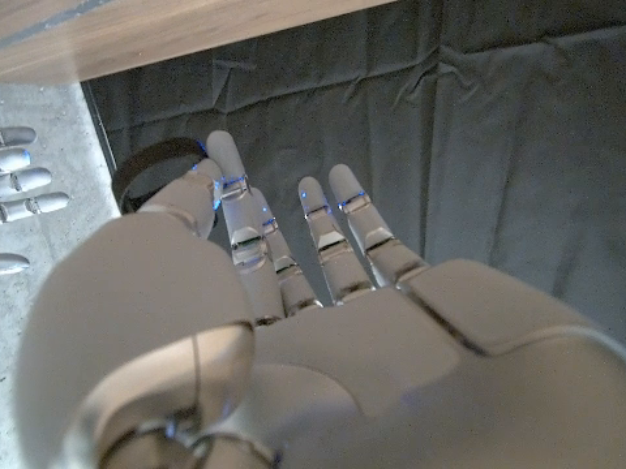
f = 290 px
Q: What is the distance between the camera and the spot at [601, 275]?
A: Approx. 49.8 centimeters.
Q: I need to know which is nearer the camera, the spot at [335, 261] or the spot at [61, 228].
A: The spot at [335, 261].
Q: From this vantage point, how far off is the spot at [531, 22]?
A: Approx. 43.3 centimeters.
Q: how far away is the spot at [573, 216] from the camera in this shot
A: Approx. 48.6 centimeters.
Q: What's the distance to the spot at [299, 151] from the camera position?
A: Approx. 57.4 centimeters.
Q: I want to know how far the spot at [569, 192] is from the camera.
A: Approx. 47.7 centimeters.
